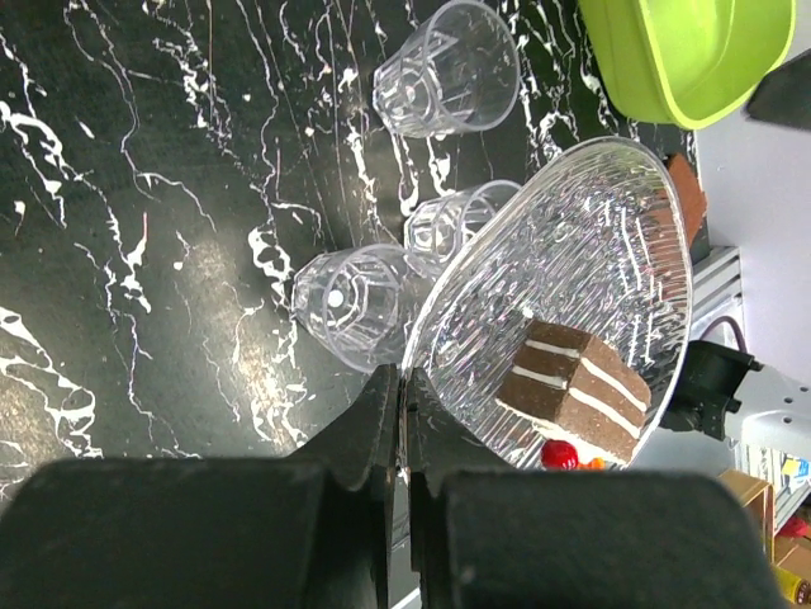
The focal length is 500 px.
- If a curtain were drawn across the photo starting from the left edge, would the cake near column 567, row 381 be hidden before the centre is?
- no
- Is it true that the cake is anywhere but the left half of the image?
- yes
